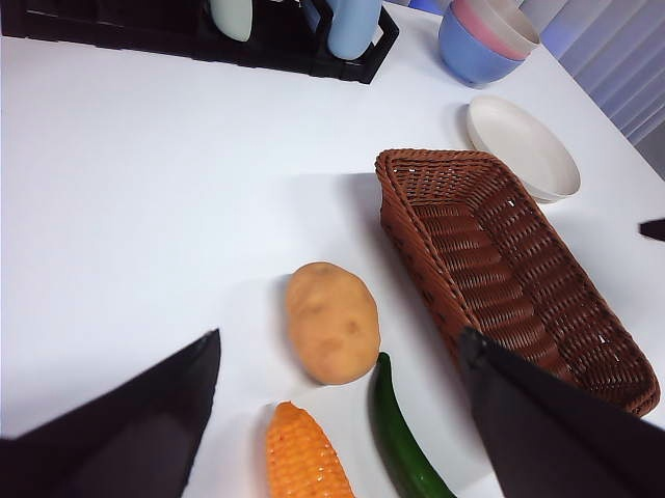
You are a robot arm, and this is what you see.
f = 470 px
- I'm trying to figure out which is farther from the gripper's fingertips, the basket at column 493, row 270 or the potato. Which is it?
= basket
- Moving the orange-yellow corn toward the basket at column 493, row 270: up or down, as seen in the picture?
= up
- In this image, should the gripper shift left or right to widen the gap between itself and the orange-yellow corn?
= right
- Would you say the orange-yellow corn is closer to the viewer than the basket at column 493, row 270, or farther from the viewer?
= closer
